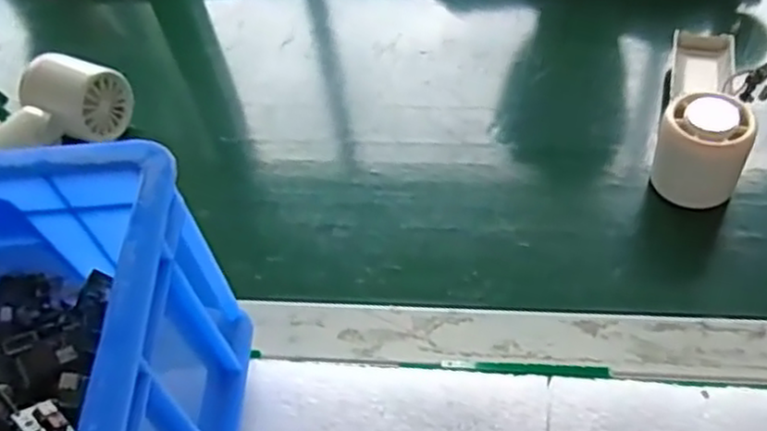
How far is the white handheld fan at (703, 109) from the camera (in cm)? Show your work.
Edge pixels: (724, 34), (693, 209)
Actual span ≈ 12.2 cm
Apparent span = √((724 - 693)² + (209 - 34)²) = 178 px
Focal length ≈ 710 px
Distance from the camera = focal length · actual span / apparent span = 710 · 12.2 / 178 = 48.7 cm
